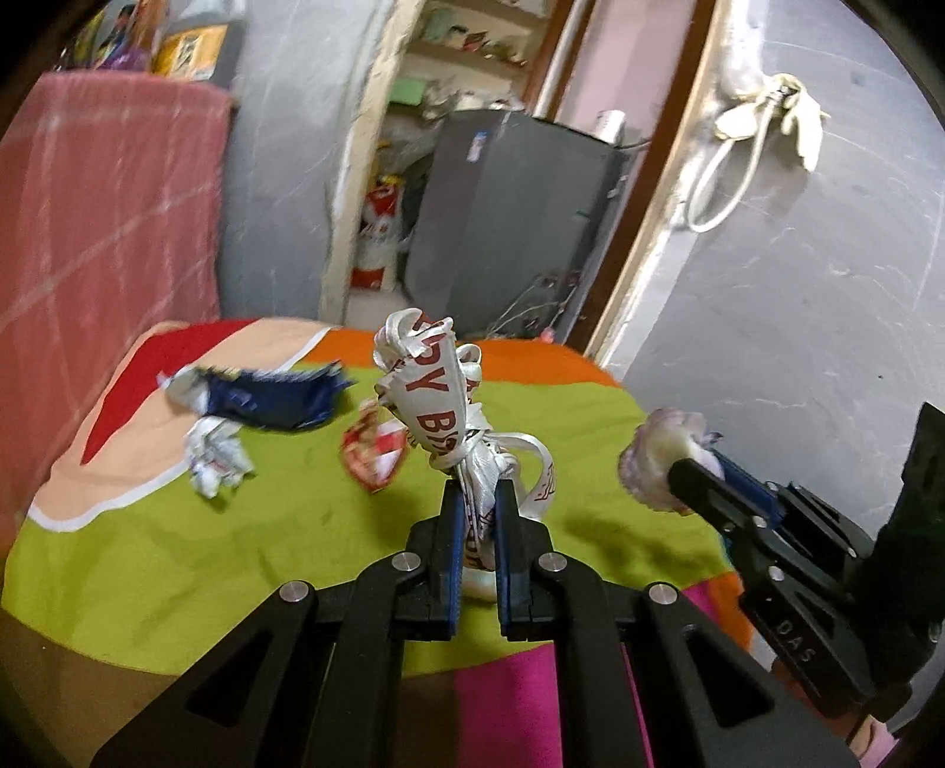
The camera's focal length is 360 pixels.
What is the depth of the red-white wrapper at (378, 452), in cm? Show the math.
Actual size ~ 3.9 cm
Opposite edges: (350, 427), (398, 470)
Size in the image = sqrt((398 - 350)**2 + (470 - 427)**2) = 64 px
Depth = focal length * actual size / size in the image = 360 * 3.9 / 64 = 21.9 cm
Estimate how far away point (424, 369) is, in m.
0.101
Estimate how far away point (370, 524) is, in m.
0.180
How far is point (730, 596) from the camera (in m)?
0.173
